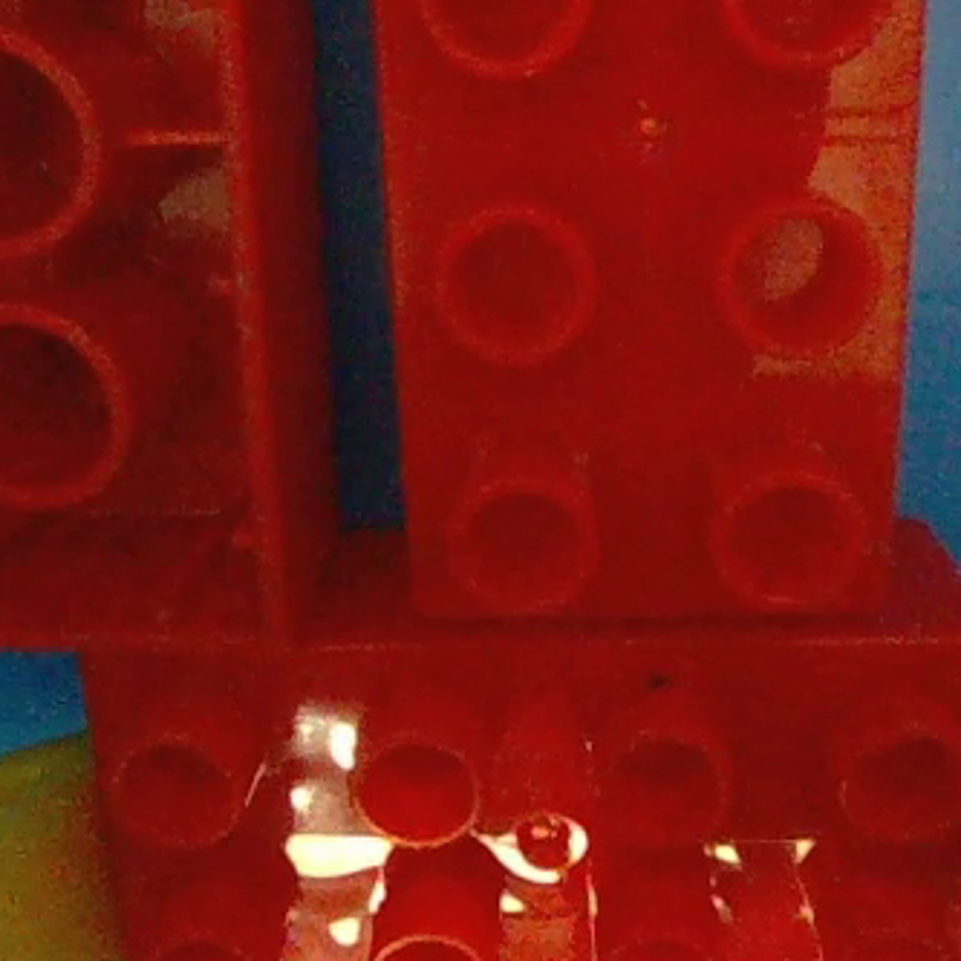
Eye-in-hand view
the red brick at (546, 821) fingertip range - 1.3 centimetres.
